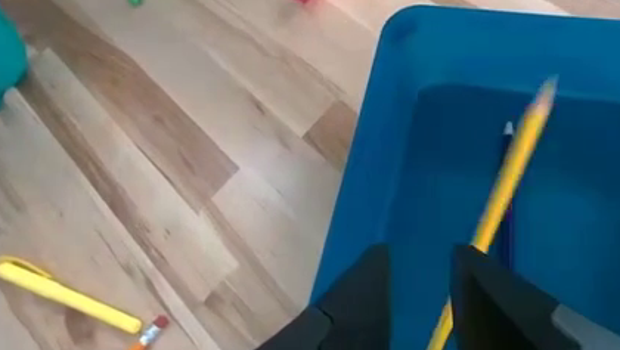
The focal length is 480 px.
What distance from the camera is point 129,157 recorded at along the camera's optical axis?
38.3 cm

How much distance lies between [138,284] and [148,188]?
0.07m

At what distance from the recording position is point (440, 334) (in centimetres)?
26.0

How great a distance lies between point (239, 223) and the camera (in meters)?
0.33

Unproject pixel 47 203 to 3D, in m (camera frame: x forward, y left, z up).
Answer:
(0.394, 0.197, -0.022)

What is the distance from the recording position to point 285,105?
0.35 meters

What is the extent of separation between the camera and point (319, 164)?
32.6cm

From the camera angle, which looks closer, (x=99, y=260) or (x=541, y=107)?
(x=541, y=107)

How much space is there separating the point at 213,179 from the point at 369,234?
0.13 metres

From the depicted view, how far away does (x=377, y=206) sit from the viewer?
0.28m

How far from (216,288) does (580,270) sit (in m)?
0.23

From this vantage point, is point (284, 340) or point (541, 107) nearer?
point (284, 340)

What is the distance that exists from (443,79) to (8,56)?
347 millimetres

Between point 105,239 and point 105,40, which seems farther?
point 105,40

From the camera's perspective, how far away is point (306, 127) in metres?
0.34

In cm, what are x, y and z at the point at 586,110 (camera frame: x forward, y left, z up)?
(27.4, -17.0, 4.0)

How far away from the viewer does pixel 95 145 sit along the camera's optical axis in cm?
39.8
